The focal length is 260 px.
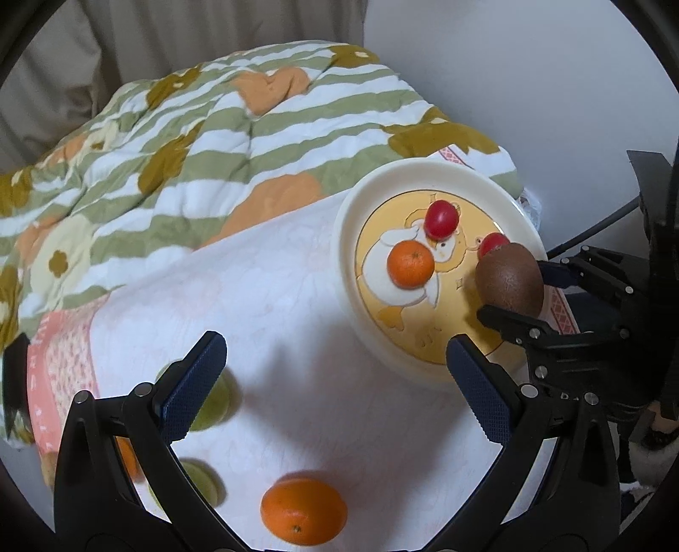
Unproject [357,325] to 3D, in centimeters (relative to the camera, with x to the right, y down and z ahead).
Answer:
(1.2, 4.0, 15.8)

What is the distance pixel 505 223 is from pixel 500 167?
26.5 cm

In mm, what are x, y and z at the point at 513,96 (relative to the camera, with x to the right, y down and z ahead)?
(464, -432, 473)

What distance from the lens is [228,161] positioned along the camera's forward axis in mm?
451

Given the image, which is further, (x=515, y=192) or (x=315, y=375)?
(x=515, y=192)

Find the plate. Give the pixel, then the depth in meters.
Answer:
(352, 221), 0.203 meters

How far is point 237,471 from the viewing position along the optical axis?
0.139m

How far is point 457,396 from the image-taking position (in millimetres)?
171

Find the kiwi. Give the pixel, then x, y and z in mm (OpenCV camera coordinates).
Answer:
(509, 280), at (115, 14, 147)

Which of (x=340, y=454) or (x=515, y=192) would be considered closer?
(x=340, y=454)

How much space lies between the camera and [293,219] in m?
0.250

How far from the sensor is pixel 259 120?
56.0cm

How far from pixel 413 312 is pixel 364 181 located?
110 mm

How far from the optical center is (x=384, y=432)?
0.160 meters

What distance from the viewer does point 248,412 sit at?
6.32 inches

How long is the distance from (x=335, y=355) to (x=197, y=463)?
5.89 inches

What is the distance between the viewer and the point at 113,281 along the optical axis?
0.363 meters

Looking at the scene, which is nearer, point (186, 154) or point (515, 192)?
point (515, 192)

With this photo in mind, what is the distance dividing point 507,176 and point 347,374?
458 mm
